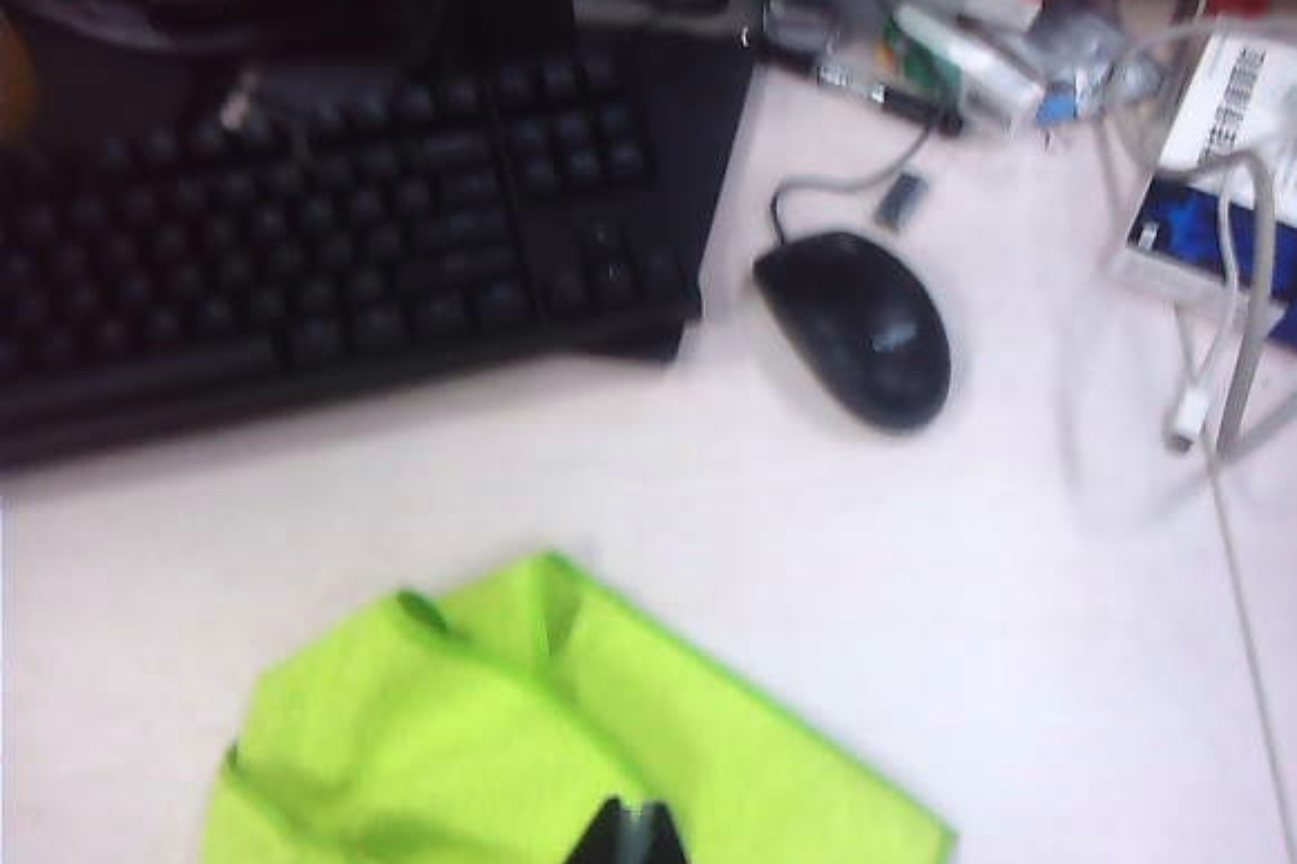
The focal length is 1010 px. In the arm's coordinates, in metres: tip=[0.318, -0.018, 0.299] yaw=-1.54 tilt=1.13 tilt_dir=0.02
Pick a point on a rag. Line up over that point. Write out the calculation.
Rag: pixel (539, 766)
Spot straight below the gripper: below the image
Offset right in the image ~ -0.049 m
Offset up in the image ~ 0.074 m
Image right, in the arm's axes = (cos(yaw), sin(yaw)) = (cos(-1.54), sin(-1.54)) = (0.031, -1.000)
Image up, in the arm's axes = (-sin(yaw), cos(yaw)) = (1.000, 0.031)
Move = offset right * image right + offset up * image up = -0.049 * (0.031, -1.000) + 0.074 * (1.000, 0.031) = (0.072, 0.051) m
Target = tip + move = (0.318, -0.018) + (0.072, 0.051) = (0.390, 0.033) m
Distance to move = sqrt(0.072**2 + 0.051**2) = 0.088 m
Lined up already (within 0.02 m)? 0.088 >= 0.02, so no
